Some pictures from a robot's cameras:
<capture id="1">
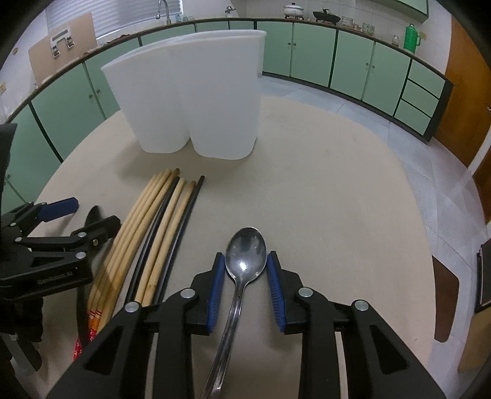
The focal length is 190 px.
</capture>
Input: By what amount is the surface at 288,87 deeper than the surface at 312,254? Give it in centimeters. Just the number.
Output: 144.7
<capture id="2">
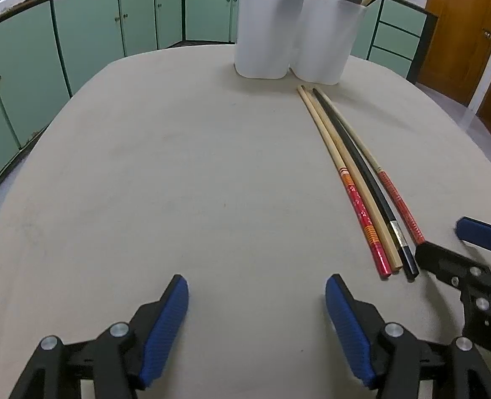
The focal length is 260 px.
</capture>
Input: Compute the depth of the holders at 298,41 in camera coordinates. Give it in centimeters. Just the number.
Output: 26.5
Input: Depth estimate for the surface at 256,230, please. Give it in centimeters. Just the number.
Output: 14.5
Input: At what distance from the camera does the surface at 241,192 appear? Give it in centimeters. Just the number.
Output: 16.5
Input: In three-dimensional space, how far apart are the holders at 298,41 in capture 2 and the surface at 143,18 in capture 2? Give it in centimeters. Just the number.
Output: 182.2
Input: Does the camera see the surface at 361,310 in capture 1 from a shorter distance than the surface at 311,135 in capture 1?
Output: Yes
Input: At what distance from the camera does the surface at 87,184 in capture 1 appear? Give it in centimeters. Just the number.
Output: 18.6
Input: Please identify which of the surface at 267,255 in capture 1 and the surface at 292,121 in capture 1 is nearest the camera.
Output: surface at 267,255 in capture 1
